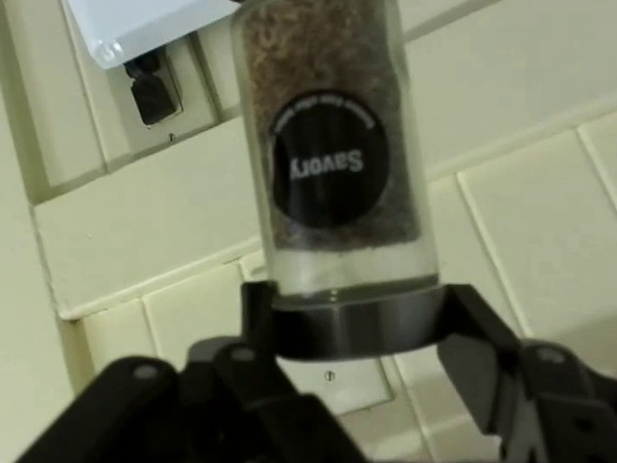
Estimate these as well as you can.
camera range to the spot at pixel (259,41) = 15.3 cm
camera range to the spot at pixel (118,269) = 48.2 cm
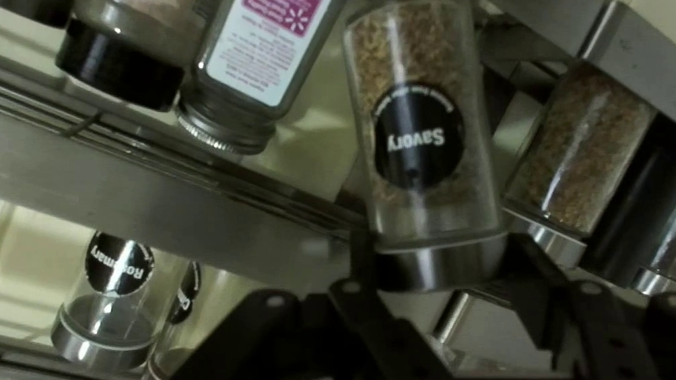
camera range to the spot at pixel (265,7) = 18.4 cm
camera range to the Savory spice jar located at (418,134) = 14.5 cm
